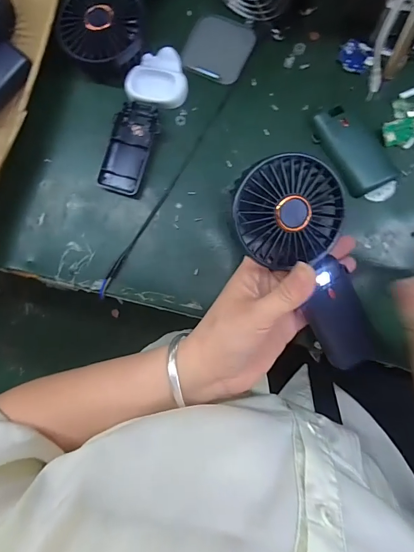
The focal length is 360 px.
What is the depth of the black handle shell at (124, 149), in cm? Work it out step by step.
Edge pixels: (143, 103), (115, 193)
True span: about 9.7 cm
Span in pixels = sqrt((143 - 115)^2 + (193 - 103)^2) = 94 px
Depth = focal length * true span / span in pixels = 360 * 9.7 / 94 = 37.1 cm
